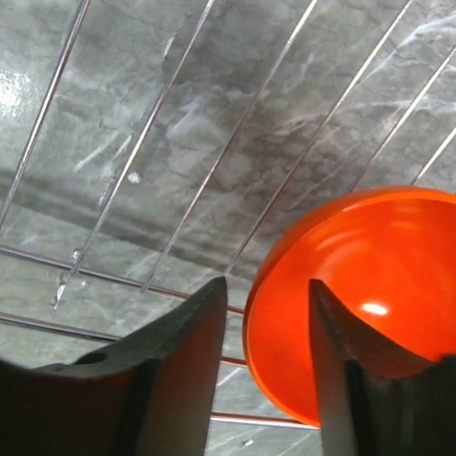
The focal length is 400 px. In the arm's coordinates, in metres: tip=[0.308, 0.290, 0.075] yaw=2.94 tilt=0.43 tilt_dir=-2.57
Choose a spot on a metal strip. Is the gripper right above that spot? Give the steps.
Metal strip: pixel (79, 15)
Going straight down, the gripper lands at: (263, 281)
Offset right in the image ≈ -0.048 m
Offset up in the image ≈ 0.088 m
Image right, in the arm's axes = (cos(yaw), sin(yaw)) = (cos(2.94), sin(2.94)) = (-0.980, 0.200)
Image up, in the arm's axes = (-sin(yaw), cos(yaw)) = (-0.200, -0.980)
Move = offset right × image right + offset up × image up = -0.048 × (-0.980, 0.200) + 0.088 × (-0.200, -0.980) = (0.029, -0.096) m
Goal = tip + move = (0.308, 0.290) + (0.029, -0.096) = (0.337, 0.194) m
Length of the move = √(0.029² + (-0.096)²) = 0.100 m
Lined up (within 0.02 m)? 0.100 ≥ 0.02, so no
